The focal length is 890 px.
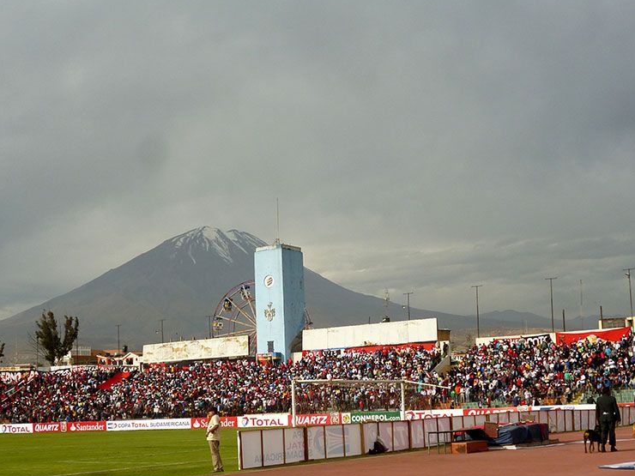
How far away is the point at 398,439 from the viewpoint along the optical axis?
32.1 metres

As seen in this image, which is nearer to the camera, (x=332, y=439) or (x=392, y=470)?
(x=392, y=470)

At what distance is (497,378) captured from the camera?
5921 cm

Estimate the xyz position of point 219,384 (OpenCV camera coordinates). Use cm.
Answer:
(-853, 1277, 7820)

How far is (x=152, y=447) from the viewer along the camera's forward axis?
148ft

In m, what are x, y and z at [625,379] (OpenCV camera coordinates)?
(18.62, 8.55, 53.41)

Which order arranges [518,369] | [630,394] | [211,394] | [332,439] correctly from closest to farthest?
[332,439]
[630,394]
[518,369]
[211,394]

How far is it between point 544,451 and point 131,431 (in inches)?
1772

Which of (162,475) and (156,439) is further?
(156,439)

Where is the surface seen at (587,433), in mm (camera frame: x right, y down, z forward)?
(7980, 5788, 26208)

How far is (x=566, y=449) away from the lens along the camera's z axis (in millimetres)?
28664

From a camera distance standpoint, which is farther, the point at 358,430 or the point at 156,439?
the point at 156,439

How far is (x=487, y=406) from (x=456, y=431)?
964 inches

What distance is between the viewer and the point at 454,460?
1074 inches

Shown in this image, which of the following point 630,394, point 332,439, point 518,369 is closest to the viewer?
point 332,439

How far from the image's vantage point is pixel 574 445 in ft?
100

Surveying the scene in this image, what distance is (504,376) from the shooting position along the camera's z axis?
59.2 m

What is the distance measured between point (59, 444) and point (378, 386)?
22.8 m

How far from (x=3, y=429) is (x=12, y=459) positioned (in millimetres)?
38440

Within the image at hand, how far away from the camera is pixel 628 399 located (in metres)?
47.8

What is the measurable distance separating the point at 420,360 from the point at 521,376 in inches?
523

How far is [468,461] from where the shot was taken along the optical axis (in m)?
26.3

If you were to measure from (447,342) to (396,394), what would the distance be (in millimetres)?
16420
